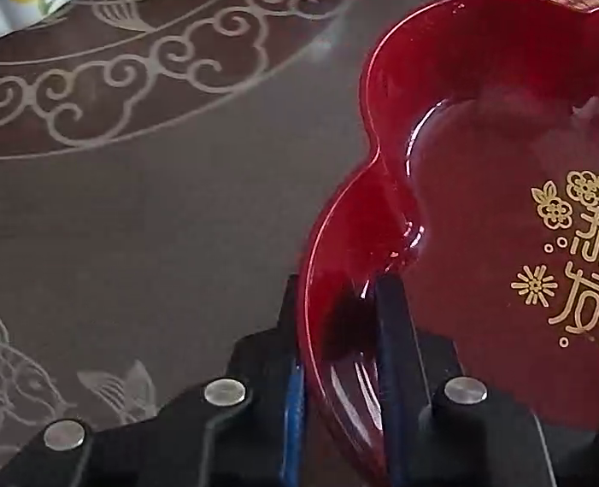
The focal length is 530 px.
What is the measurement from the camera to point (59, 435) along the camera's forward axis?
74mm

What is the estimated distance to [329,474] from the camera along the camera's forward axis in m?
0.168

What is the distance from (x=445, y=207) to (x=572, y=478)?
86 millimetres

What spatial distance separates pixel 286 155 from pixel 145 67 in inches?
2.92

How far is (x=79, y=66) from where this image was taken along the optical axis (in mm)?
209

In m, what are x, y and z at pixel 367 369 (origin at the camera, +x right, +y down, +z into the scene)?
(0.014, 0.028, 0.112)

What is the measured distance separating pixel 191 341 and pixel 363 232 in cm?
8.8

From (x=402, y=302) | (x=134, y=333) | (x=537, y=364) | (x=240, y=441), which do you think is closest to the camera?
(x=240, y=441)

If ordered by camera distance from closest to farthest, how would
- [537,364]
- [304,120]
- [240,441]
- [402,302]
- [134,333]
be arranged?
1. [240,441]
2. [402,302]
3. [537,364]
4. [134,333]
5. [304,120]

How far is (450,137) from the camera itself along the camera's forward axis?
0.486ft

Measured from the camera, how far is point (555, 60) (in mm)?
146

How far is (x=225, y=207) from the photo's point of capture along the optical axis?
19.6 centimetres

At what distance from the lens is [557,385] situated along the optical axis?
0.122 metres

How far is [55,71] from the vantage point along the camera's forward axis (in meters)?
0.207

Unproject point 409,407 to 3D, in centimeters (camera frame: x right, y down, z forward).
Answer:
(1.7, 2.6, 7.9)

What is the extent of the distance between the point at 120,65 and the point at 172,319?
0.368ft

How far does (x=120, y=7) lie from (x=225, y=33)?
55 mm

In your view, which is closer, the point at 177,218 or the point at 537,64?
the point at 537,64

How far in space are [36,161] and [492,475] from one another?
19.5 centimetres

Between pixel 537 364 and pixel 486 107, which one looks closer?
pixel 537 364

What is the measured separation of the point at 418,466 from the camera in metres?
0.071

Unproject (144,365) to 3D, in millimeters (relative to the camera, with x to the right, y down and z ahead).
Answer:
(-53, 43, 174)

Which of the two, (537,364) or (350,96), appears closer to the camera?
(537,364)
